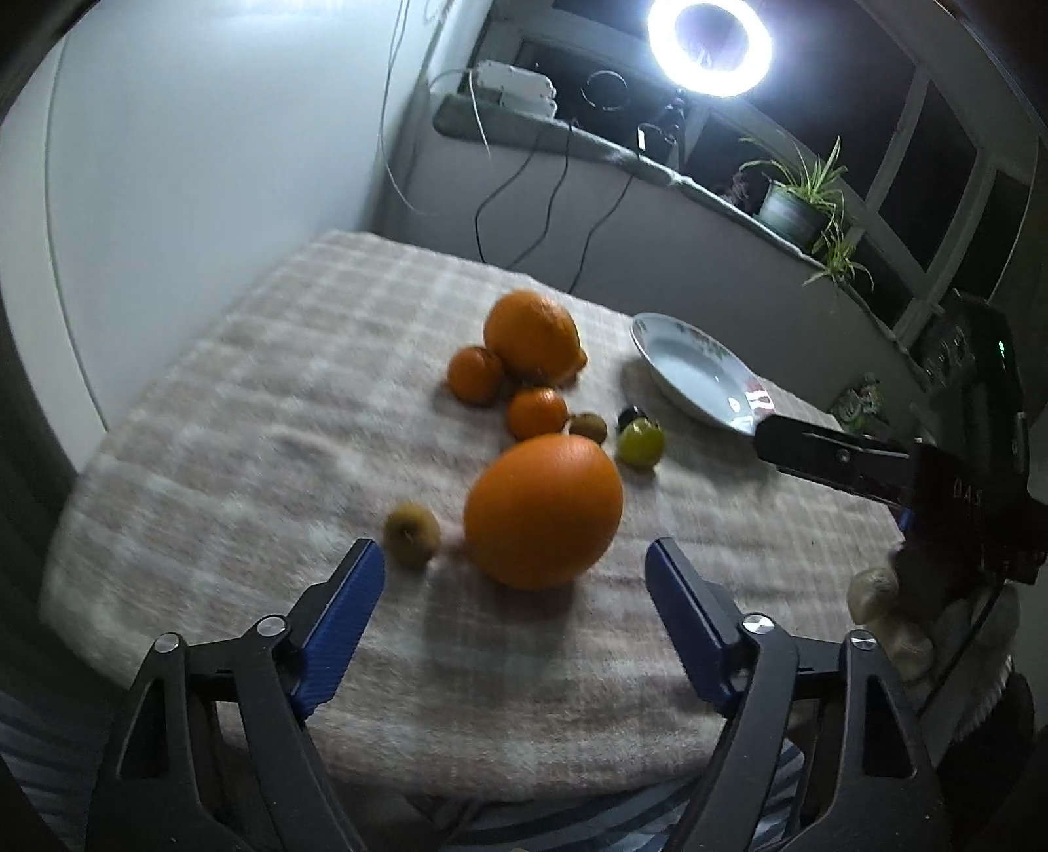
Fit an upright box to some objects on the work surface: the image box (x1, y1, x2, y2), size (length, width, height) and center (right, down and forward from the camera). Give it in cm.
orange fruit: [464, 435, 624, 589]; [6.0, 5.6, 5.8]; [0.6, 4.5, 17.5] cm

